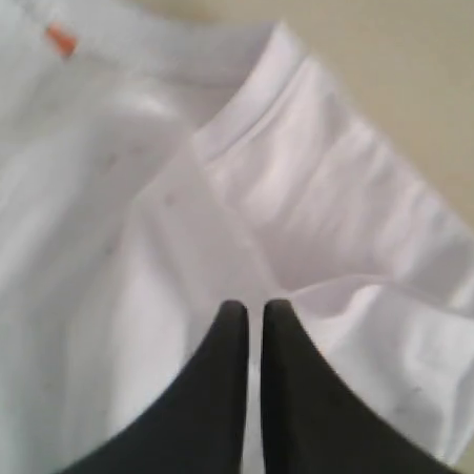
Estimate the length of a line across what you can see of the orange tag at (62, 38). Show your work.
Actual span ~ 1.7 cm
Edges: (51, 24), (73, 52)
Span in the image = sqrt((73 - 51)**2 + (52 - 24)**2) = 36 px
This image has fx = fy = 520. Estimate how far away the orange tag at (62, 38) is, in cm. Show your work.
Distance = focal length * actual span / span in the image = 520 * 1.7 / 36 = 24.6 cm
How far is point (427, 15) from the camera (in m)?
0.250
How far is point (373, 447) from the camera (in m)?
0.065
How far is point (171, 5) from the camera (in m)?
0.249
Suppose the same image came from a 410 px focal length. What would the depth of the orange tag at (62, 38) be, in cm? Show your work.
Distance = focal length * actual span / span in the image = 410 * 1.7 / 36 = 19.4 cm
